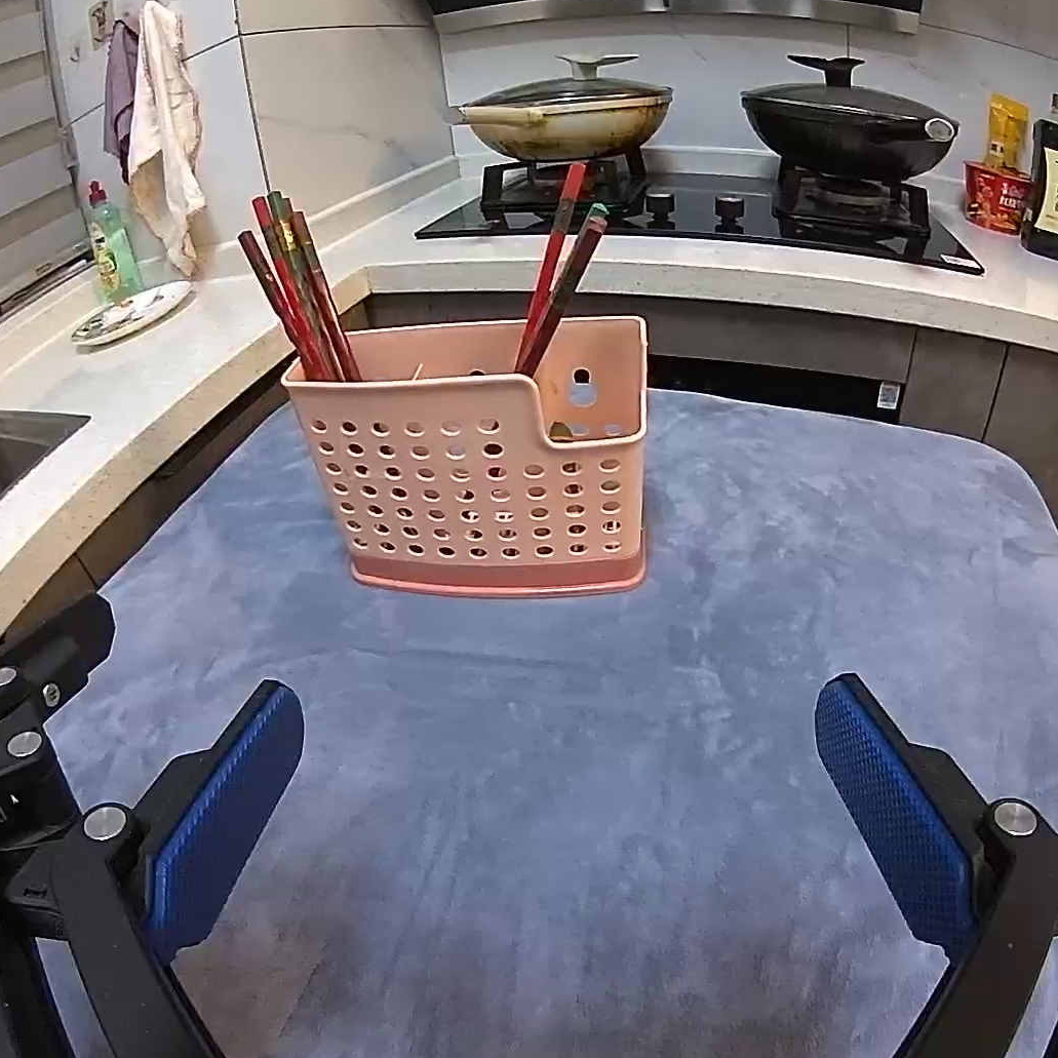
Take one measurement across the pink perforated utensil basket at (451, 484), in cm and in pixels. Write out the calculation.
Actual size ≈ 15.9 cm
Edges: (463, 323), (476, 595)
Apparent size = √((476 − 463)² + (595 − 323)²) = 272 px
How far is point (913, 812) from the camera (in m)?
0.076
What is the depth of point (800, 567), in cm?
37.6
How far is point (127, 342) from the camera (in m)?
0.676
